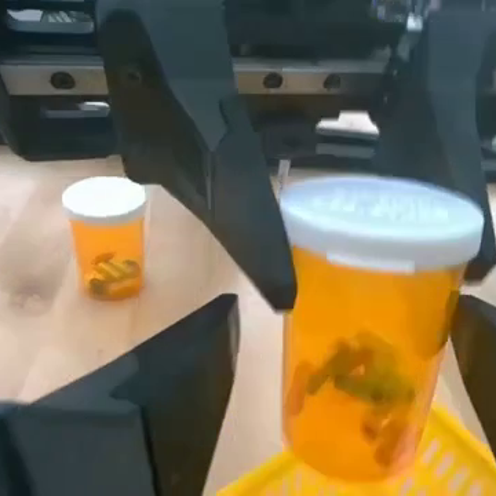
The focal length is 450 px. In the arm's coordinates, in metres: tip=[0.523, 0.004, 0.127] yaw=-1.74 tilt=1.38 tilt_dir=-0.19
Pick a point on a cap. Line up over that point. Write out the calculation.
Cap: at (382, 223)
Going straight down, the gripper lands at: (345, 322)
Gap right in the picture: about 0.001 m
Gap up in the picture: about -0.004 m
Picture right, in the arm's axes = (cos(yaw), sin(yaw)) = (cos(-1.74), sin(-1.74)) = (-0.168, -0.986)
Picture up, in the arm's axes = (-sin(yaw), cos(yaw)) = (0.986, -0.168)
Move = gap right * picture right + gap up * picture up = 0.001 * (-0.168, -0.986) + (-0.004) * (0.986, -0.168) = (-0.004, 0.000) m
Target = tip + move = (0.523, 0.004) + (-0.004, 0.000) = (0.519, 0.004) m
Length of the move = sqrt((-0.004)^2 + 0.000^2) = 0.004 m
Lined up already (within 0.02 m)? 0.004 < 0.02, so yes
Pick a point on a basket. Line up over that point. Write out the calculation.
Basket: at (442, 462)
Going straight down, the gripper lands at: (345, 322)
Gap right in the picture: about 0.064 m
Gap up in the picture: about 0.030 m (measured parallel to the ground, though from here the point appears below the landing spot)
Picture right, in the arm's axes = (cos(yaw), sin(yaw)) = (cos(-1.74), sin(-1.74)) = (-0.168, -0.986)
Picture up, in the arm's axes = (-sin(yaw), cos(yaw)) = (0.986, -0.168)
Move = gap right * picture right + gap up * picture up = 0.064 * (-0.168, -0.986) + 0.030 * (0.986, -0.168) = (0.019, -0.068) m
Target = tip + move = (0.523, 0.004) + (0.019, -0.068) = (0.542, -0.064) m
Length of the move = sqrt(0.019^2 + (-0.068)^2) = 0.071 m
Lined up already (within 0.02 m)? 0.071 >= 0.02, so no
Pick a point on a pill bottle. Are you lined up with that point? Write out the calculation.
Pill bottle: at (372, 346)
Going straight down, the gripper lands at: (345, 322)
Gap right in the picture: about 0.004 m
Gap up in the picture: about -0.012 m
Picture right, in the arm's axes = (cos(yaw), sin(yaw)) = (cos(-1.74), sin(-1.74)) = (-0.168, -0.986)
Picture up, in the arm's axes = (-sin(yaw), cos(yaw)) = (0.986, -0.168)
Move = gap right * picture right + gap up * picture up = 0.004 * (-0.168, -0.986) + (-0.012) * (0.986, -0.168) = (-0.013, -0.002) m
Target = tip + move = (0.523, 0.004) + (-0.013, -0.002) = (0.510, 0.002) m
Length of the move = sqrt((-0.013)^2 + (-0.002)^2) = 0.013 m
Lined up (within 0.02 m)? 0.013 < 0.02, so yes
